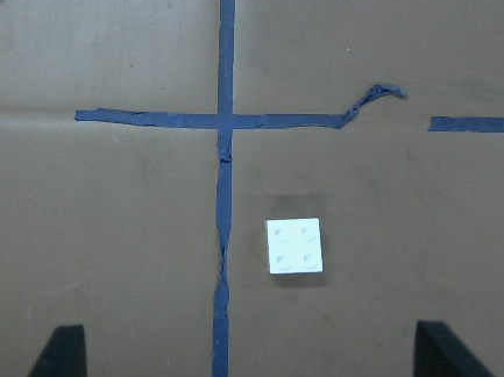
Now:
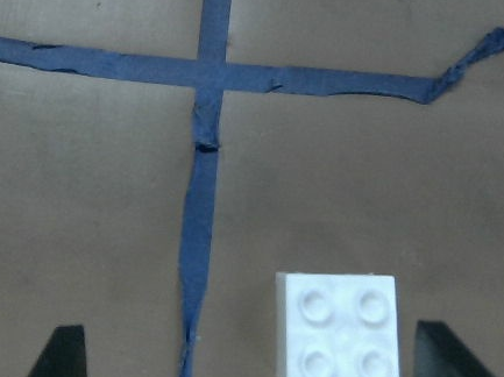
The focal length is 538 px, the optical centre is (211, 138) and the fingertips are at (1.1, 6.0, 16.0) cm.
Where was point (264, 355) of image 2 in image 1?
[261, 259]
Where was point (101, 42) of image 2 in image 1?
[167, 108]
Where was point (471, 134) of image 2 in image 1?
[363, 143]
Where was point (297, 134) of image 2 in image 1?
[272, 150]
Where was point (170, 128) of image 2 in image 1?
[206, 151]
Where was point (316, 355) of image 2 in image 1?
[282, 256]
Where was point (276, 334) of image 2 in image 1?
[266, 249]
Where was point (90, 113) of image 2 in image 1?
[165, 146]
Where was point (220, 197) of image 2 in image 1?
[234, 185]
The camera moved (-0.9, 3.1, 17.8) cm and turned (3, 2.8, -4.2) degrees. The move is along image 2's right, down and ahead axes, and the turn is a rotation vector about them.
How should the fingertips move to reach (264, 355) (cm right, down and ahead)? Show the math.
In image 1: (261, 259)
Lens distortion: small
Without the rotation = (261, 259) rotated by (-3, -2.8, 4.2) degrees = (225, 291)
Disparity in y = 291 - 355 = -64 px
Pixels from centre = 291 - 138 = 153 px
Depth = (focal length * move down - pixels from centre * move ahead) / disparity = (538 * 3.1 - 153 * 17.8) / (-64) = (1667.8 - 2723.4) / (-64) = -1055.6 / (-64) = 16.5 cm
Right of the camera = (x - centre x) * depth / focal length = (264 - 211) * 16.5 / 538 = 1.6 cm
Down from the camera = (y - centre y) * depth / focal length = (355 - 138) * 16.5 / 538 = 6.7 cm
From the fingertips = (right, down, depth) - fingertips = (1.6, 6.7, 16.5) - (1.1, 6.0, 16.0) = (0.5, 0.7, 0.5) cm
Is that point where the fingertips would close? yes
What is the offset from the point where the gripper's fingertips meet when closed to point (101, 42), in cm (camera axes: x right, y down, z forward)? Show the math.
In image 1: (167, 108)
Lens distortion: small
Without the rotation = (167, 108) rotated by (-3, -2.8, 4.2) degrees = (142, 132)
Disparity in y = 132 - 42 = 90 px
Pixels from centre = 132 - 138 = -6 px
Depth = (focal length * move down - pixels from centre * move ahead) / disparity = (538 * 3.1 - (-6) * 17.8) / 90 = (1667.8 - (-106.8)) / 90 = 1774.6 / 90 = 19.7 cm
Right of the camera = (x - centre x) * depth / focal length = (101 - 211) * 19.7 / 538 = -4.0 cm
Down from the camera = (y - centre y) * depth / focal length = (42 - 138) * 19.7 / 538 = -3.5 cm
From the fingertips = (right, down, depth) - fingertips = (-4.0, -3.5, 19.7) - (1.1, 6.0, 16.0) = (-5.1, -9.5, 3.7) cm
Is that point where the fingertips would close? no
